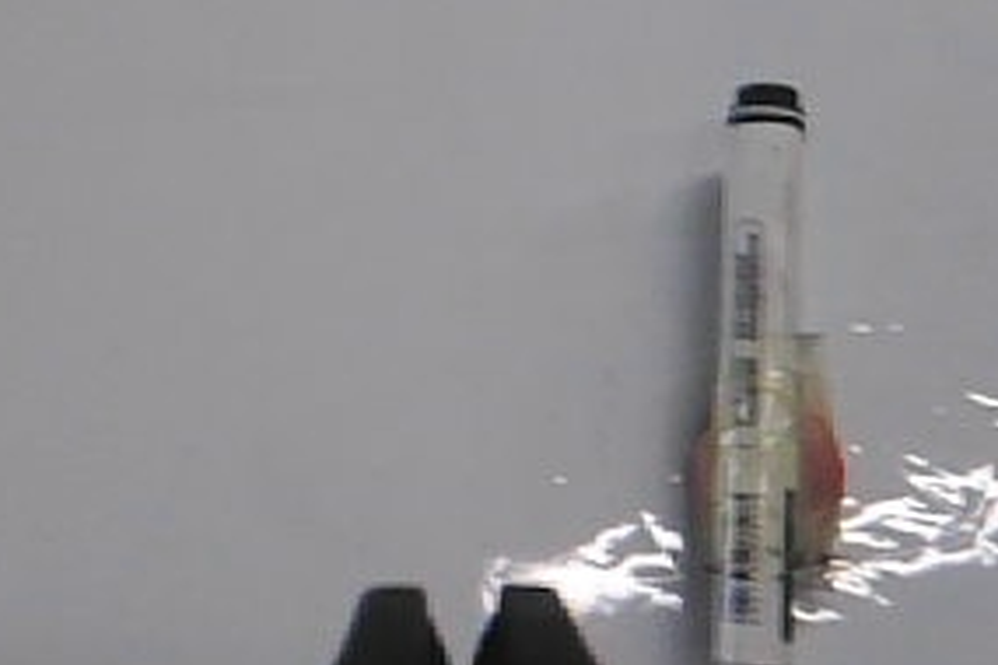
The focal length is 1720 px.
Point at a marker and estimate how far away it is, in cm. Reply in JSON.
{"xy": [754, 397], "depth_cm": 32.6}
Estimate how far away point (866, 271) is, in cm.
35.7
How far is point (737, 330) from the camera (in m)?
0.330
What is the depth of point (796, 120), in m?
0.334
